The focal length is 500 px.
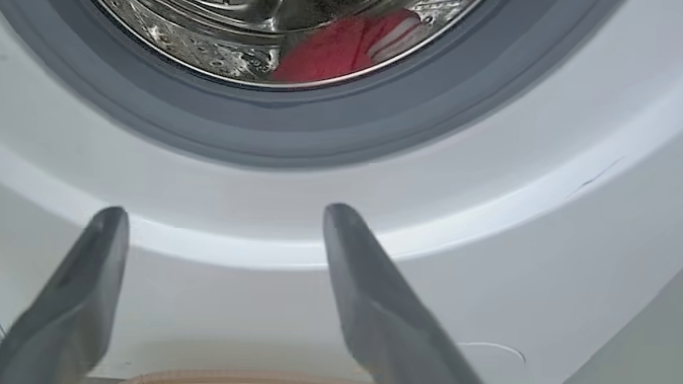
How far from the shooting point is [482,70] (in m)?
0.298

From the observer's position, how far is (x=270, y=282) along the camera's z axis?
377 mm

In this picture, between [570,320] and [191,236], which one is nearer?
[191,236]

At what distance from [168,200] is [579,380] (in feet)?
1.701

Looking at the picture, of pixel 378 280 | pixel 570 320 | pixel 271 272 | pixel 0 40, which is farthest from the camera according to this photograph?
pixel 570 320

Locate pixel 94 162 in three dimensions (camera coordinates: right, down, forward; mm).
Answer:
(-161, -19, 306)

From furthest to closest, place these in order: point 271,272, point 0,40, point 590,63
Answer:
point 271,272 > point 590,63 > point 0,40

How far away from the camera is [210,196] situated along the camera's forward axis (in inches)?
13.32

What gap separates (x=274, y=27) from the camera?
0.650m

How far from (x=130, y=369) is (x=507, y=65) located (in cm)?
41.3

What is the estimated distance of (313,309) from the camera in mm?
407

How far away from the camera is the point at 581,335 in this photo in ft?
1.544

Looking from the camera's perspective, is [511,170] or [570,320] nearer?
[511,170]

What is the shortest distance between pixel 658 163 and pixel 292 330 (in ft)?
0.915

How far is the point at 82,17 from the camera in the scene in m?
0.272

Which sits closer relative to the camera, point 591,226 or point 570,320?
point 591,226

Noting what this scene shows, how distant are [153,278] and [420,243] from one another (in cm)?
19.8

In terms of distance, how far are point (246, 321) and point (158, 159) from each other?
0.170 meters

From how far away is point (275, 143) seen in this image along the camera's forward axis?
0.316 metres

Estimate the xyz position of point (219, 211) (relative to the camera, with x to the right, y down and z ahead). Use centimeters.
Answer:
(-8.6, 1.4, 34.8)

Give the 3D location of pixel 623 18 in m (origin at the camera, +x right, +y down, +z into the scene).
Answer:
(0.143, -0.089, 0.287)

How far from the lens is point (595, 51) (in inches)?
11.73

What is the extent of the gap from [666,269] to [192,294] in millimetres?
349
